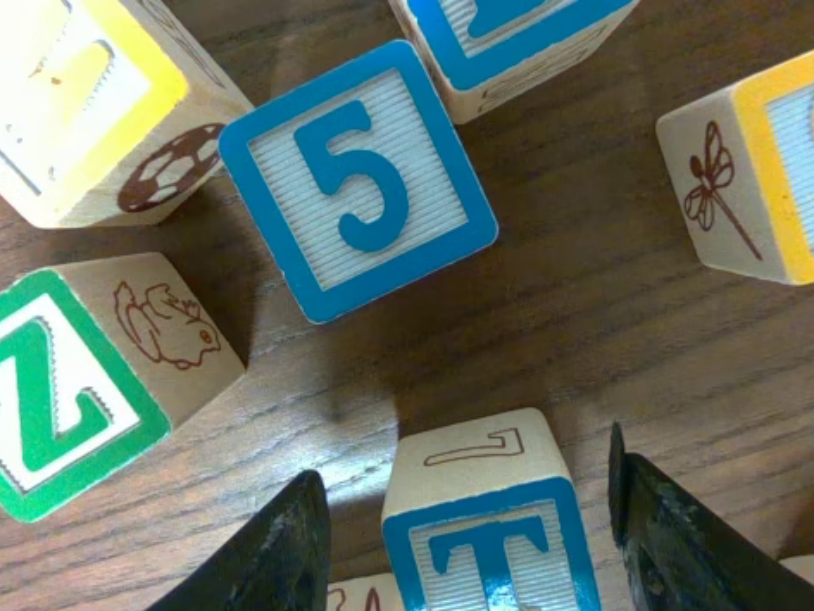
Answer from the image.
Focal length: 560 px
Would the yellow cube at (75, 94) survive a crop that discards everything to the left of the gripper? no
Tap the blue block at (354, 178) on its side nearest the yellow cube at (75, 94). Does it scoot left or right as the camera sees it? right
